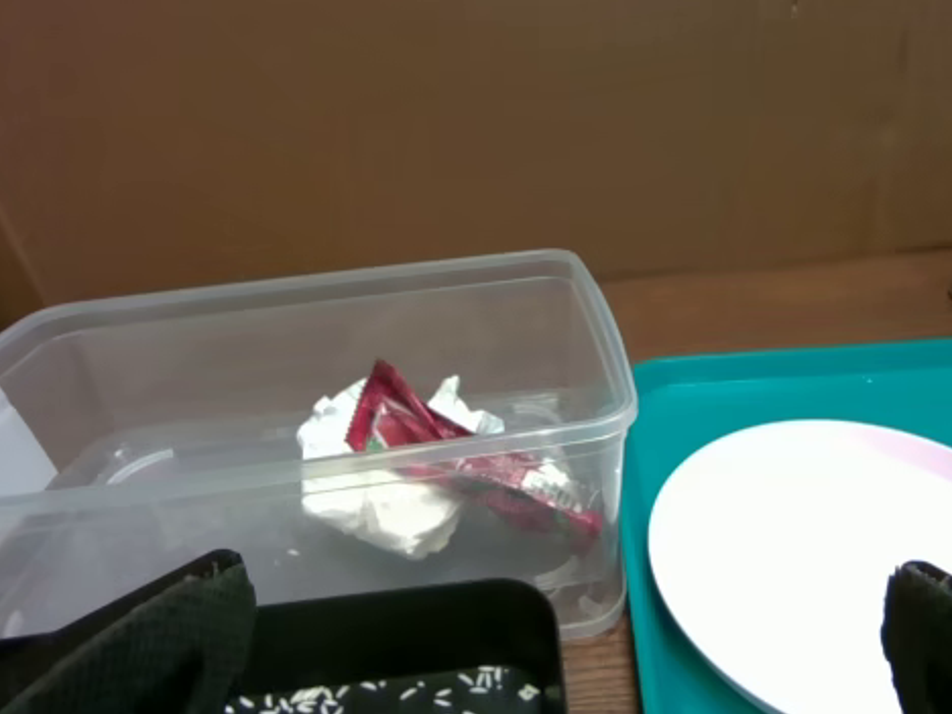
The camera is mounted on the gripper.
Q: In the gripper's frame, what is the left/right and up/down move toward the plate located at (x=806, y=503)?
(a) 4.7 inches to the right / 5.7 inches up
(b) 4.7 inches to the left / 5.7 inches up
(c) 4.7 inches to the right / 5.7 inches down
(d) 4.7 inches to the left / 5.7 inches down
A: (c) 4.7 inches to the right / 5.7 inches down
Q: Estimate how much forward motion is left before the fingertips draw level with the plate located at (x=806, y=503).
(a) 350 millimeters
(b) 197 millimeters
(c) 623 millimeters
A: (b) 197 millimeters
